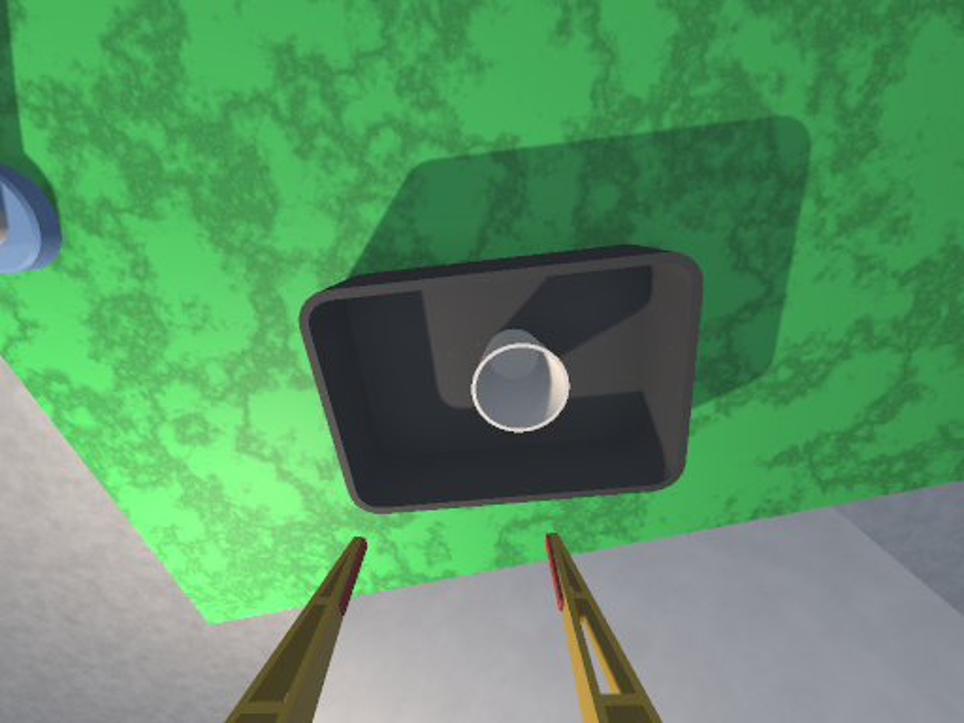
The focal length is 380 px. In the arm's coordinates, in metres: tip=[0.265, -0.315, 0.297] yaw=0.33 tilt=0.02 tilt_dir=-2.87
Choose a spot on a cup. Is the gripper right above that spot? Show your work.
Cup: at (518, 383)
Spot straight below the gripper: (473, 346)
Error right in the picture: about 0.043 m
Error up in the picture: about -0.034 m
Picture right, in the arm's axes = (cos(yaw), sin(yaw)) = (cos(0.33), sin(0.33)) = (0.946, 0.324)
Picture up, in the arm's axes = (-sin(yaw), cos(yaw)) = (-0.324, 0.946)
Move = error right * picture right + error up * picture up = 0.043 * (0.946, 0.324) + (-0.034) * (-0.324, 0.946) = (0.052, -0.018) m
Goal = tip + move = (0.265, -0.315) + (0.052, -0.018) = (0.317, -0.333) m
Length of the move = sqrt(0.052^2 + (-0.018)^2) = 0.055 m
Lined up (within 0.02 m)? 0.055 >= 0.02, so no
